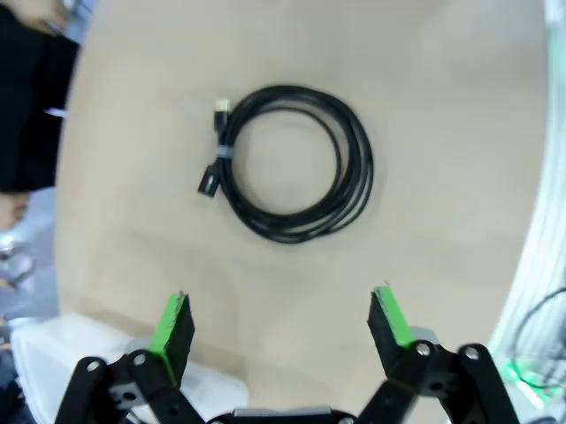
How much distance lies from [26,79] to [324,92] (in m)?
0.546

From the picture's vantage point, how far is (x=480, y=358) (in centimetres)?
8.3

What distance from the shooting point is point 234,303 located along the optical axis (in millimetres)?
351

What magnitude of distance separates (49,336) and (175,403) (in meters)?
0.352

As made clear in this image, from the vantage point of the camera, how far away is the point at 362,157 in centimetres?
30.4

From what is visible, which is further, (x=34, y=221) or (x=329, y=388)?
(x=34, y=221)

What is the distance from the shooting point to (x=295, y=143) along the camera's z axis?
12.45 inches

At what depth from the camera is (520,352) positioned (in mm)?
443

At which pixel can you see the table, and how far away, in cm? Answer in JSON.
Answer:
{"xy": [460, 106], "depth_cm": 28.4}

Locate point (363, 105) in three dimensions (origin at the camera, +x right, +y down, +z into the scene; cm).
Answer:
(8.1, -11.2, 30.1)

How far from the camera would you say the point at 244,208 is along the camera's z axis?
0.322 metres

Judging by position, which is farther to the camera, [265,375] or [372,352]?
[265,375]

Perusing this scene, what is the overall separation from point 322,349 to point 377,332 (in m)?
0.240

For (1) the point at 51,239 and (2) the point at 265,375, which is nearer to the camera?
(2) the point at 265,375

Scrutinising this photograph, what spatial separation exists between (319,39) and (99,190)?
316 millimetres

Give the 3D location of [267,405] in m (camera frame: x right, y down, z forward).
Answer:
(-0.019, 0.245, 0.368)

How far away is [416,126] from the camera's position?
295 mm

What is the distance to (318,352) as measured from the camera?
344 mm
